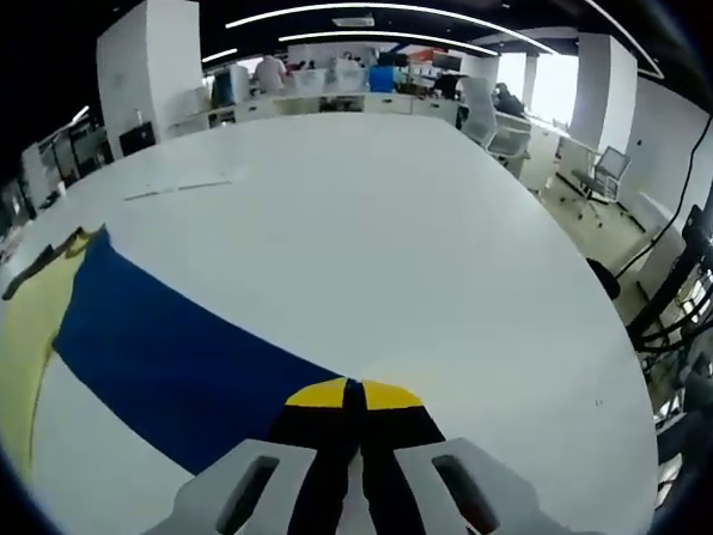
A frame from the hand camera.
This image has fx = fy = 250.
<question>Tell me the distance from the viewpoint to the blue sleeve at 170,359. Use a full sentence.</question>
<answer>The camera is separated from the blue sleeve at 170,359 by 0.121m.</answer>
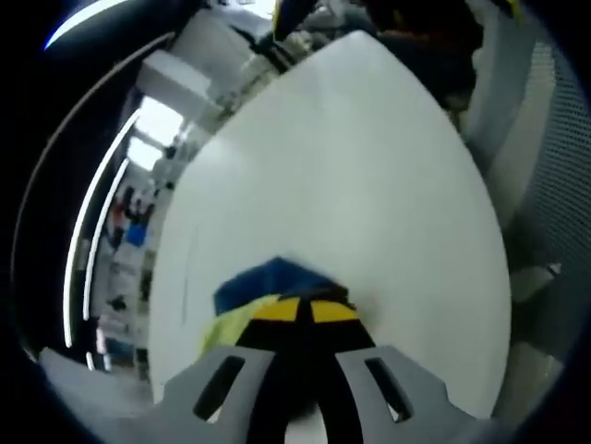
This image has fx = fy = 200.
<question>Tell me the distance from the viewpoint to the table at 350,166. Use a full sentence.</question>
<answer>The camera is separated from the table at 350,166 by 0.223m.</answer>
